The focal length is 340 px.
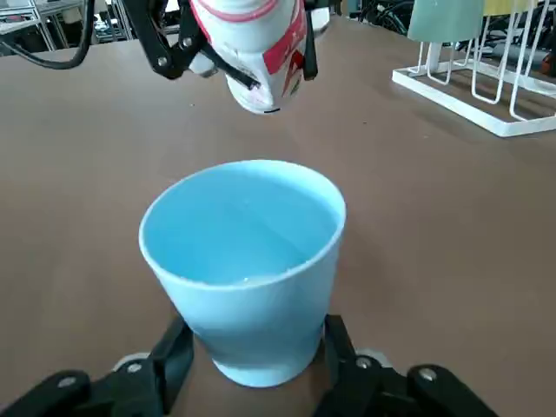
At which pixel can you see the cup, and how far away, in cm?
[247,261], 17.9 cm

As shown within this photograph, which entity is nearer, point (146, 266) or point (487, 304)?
point (487, 304)

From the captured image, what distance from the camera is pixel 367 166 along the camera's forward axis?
1.013 ft

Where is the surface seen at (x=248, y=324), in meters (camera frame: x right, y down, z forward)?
(-0.010, 0.039, 0.113)

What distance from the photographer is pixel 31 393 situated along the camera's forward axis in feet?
0.308

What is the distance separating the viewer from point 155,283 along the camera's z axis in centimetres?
21.4

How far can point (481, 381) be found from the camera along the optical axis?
150mm

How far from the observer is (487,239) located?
221 millimetres

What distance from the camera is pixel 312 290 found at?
117mm

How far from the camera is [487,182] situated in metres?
0.272

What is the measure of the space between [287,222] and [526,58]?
52.4 cm

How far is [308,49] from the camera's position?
0.748ft

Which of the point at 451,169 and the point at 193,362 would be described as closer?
the point at 193,362

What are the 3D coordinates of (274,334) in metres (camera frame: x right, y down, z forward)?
(-0.002, 0.045, 0.121)

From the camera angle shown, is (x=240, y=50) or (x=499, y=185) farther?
(x=499, y=185)

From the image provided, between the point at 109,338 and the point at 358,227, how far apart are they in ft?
0.561

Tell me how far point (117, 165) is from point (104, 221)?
101 mm

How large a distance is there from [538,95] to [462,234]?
11.26 inches
